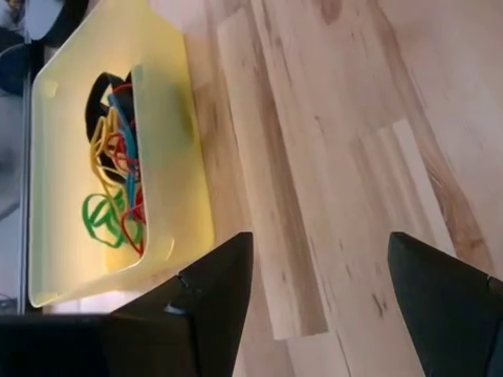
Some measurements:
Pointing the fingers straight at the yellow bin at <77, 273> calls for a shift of 23.2 cm left and 13.7 cm down.
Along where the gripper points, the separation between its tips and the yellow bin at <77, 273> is 19.1 cm.
